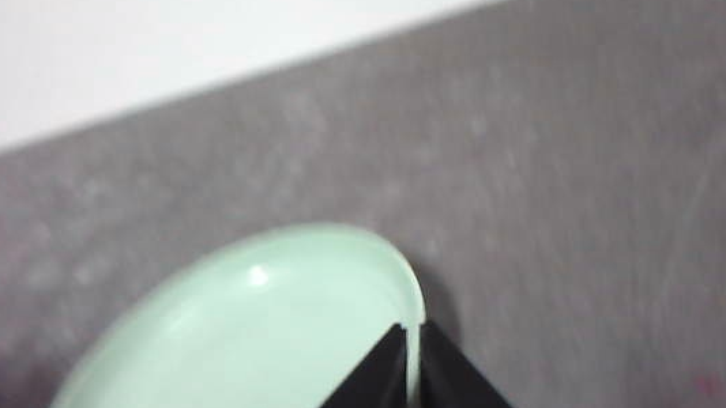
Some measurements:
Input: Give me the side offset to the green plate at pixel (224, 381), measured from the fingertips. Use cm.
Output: 9.9 cm to the left
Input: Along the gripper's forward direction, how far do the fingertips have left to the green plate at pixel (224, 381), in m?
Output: 0.165 m
